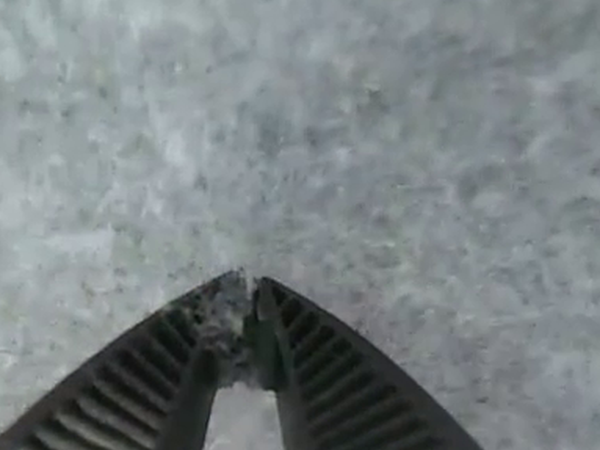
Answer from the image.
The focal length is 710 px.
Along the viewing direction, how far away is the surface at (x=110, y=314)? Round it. 5 in
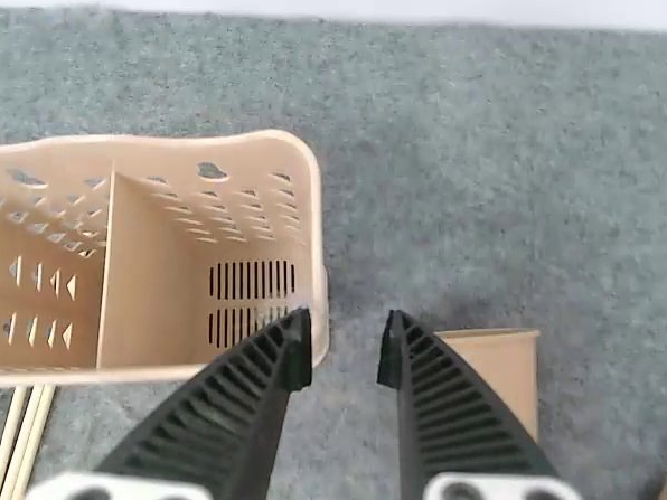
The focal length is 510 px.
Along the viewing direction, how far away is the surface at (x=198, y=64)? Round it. 14 in
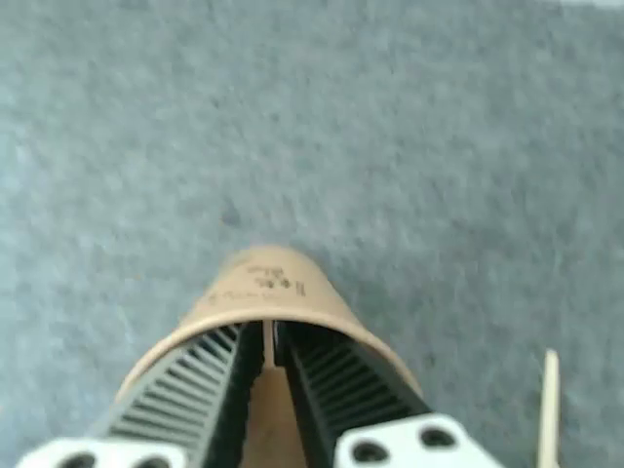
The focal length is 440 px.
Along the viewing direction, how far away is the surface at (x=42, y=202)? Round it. 10 in
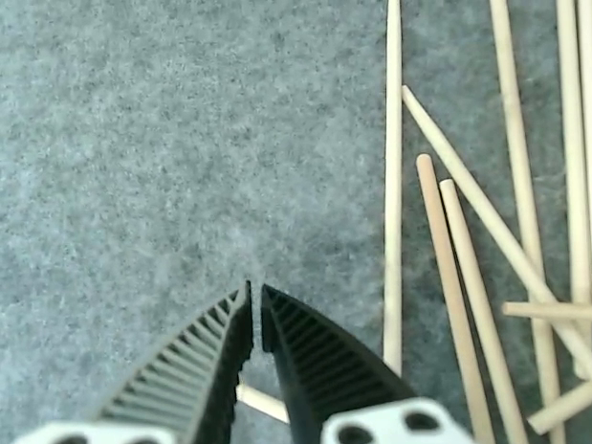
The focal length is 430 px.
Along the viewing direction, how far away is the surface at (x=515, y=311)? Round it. 6 in
